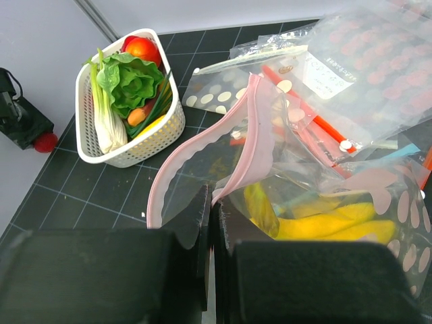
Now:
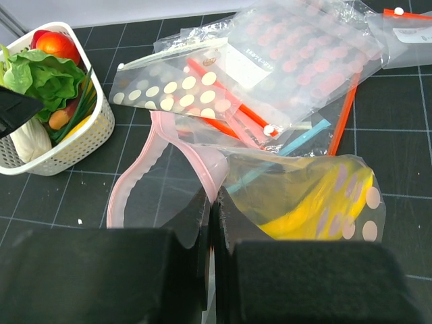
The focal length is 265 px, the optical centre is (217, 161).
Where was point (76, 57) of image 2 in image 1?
[158, 60]
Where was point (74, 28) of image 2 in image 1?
[159, 34]
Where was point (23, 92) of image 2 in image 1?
[110, 90]
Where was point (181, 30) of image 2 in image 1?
[259, 37]
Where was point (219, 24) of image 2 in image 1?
[299, 32]
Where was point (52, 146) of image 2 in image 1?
[128, 140]
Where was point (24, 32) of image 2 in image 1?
[116, 37]
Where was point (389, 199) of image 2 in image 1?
out of view
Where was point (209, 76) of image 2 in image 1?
[284, 84]
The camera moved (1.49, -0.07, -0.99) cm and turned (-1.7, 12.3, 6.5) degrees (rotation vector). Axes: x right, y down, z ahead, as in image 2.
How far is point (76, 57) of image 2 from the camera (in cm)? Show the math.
In image 1: (158, 60)
Lens distortion: small
Corrected for the turn = (158, 60) rotated by (1.7, -12.3, -6.5) degrees = (80, 54)
Parallax in x = 80 - 76 = 4 px, too small to triangulate
Depth by eye: about 53.9 cm
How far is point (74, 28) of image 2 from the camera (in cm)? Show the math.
In image 1: (159, 34)
Lens distortion: small
Corrected for the turn = (159, 34) rotated by (1.7, -12.3, -6.5) degrees = (78, 25)
Parallax in x = 78 - 74 = 4 px, too small to triangulate
Depth by eye: about 70.8 cm
